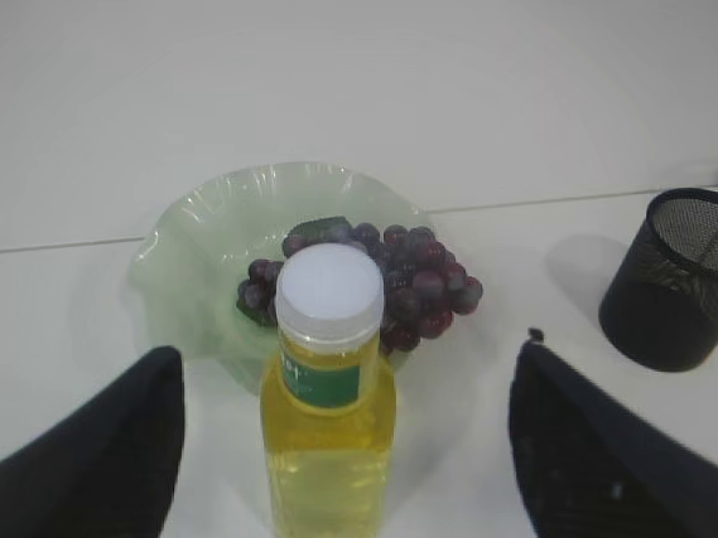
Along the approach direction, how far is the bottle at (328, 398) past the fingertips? Around 11.0 cm forward.
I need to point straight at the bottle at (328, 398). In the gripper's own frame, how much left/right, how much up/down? It's 0.7 cm left and 8.1 cm down.
